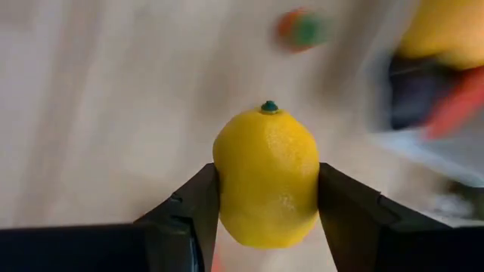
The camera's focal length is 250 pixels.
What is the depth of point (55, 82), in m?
0.204
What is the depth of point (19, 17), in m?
0.189
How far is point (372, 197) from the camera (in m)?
0.074
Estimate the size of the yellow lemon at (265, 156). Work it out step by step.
Physical span ≈ 5.7 cm
Edges: (260, 107), (276, 248)
Span in pixels = √((276 - 260)² + (248 - 107)²) = 142 px
